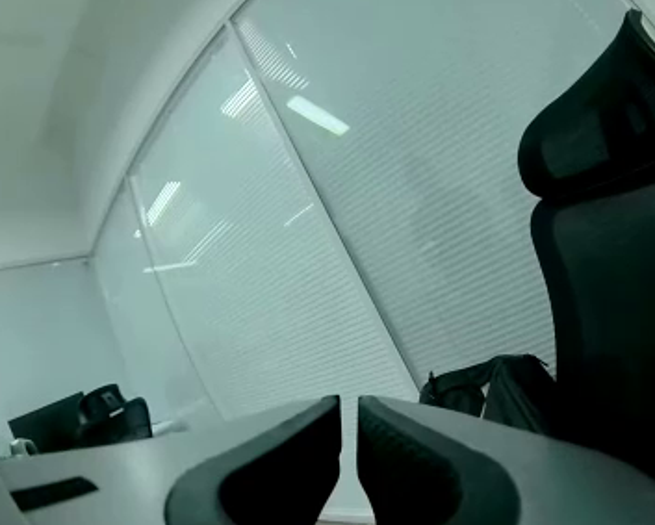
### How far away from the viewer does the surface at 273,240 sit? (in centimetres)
About 109.5 cm

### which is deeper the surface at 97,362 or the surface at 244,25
The surface at 97,362

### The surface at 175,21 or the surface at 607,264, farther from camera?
The surface at 175,21

